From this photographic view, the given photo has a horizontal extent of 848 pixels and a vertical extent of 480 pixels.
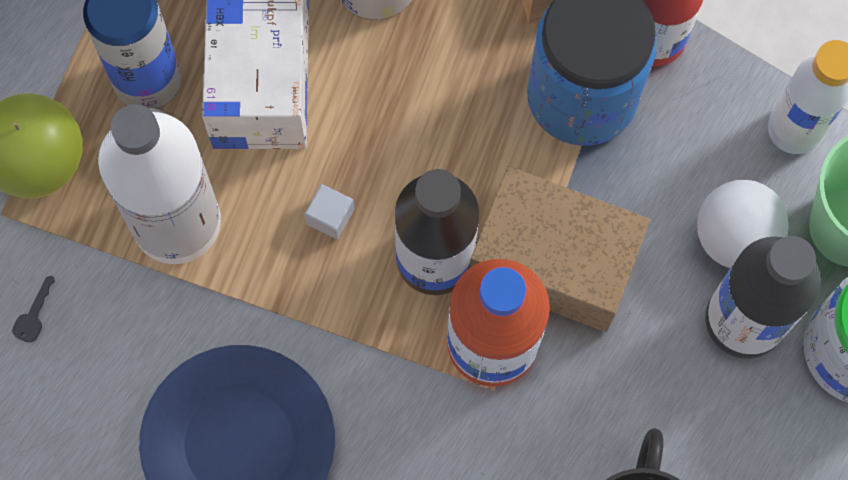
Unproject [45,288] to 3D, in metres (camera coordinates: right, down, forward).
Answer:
(-0.283, 0.036, 1.270)

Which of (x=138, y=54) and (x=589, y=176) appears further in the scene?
(x=589, y=176)

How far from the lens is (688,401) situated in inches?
49.31

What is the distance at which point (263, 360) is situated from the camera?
49.03 inches

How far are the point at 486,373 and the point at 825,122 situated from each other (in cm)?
31.1

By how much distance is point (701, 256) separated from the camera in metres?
1.285

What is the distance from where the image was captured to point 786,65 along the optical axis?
7.320ft

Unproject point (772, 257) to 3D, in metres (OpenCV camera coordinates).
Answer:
(0.228, 0.011, 1.112)

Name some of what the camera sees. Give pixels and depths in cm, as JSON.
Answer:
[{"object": "block", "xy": [329, 211], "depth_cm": 126.2}, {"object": "can", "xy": [134, 50], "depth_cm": 120.0}]

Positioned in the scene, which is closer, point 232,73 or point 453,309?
point 453,309

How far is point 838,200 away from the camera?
1294mm

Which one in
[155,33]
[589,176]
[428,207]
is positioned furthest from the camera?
[589,176]

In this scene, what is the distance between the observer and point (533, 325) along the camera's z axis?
45.21 inches

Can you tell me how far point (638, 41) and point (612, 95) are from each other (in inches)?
1.66

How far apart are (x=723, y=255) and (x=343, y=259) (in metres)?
0.282

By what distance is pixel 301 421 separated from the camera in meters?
1.237

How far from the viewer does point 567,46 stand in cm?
119.4

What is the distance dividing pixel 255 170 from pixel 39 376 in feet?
0.733
